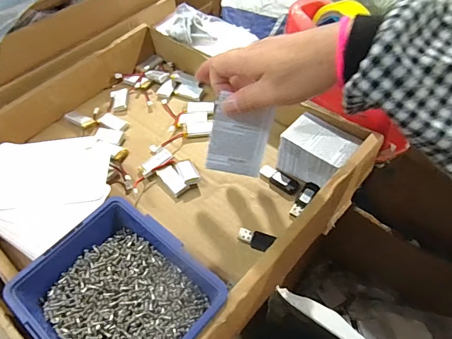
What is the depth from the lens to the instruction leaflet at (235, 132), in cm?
32.9
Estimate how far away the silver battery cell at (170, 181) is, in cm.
41.0
